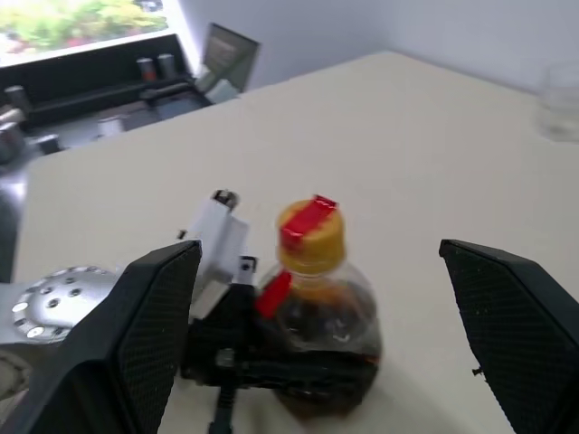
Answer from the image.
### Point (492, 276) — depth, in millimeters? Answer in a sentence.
From the lens, point (492, 276) is about 79 millimeters away.

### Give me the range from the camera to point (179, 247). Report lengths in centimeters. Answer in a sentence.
The camera sees point (179, 247) at a depth of 9.2 centimeters.

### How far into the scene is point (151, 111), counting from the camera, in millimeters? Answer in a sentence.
Along the camera's viewing axis, point (151, 111) is 970 millimeters out.

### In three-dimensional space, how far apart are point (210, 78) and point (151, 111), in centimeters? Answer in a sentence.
distance from point (210, 78) to point (151, 111) is roughly 18.5 centimeters

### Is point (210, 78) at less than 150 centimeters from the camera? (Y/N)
Y

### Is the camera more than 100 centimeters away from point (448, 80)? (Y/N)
N

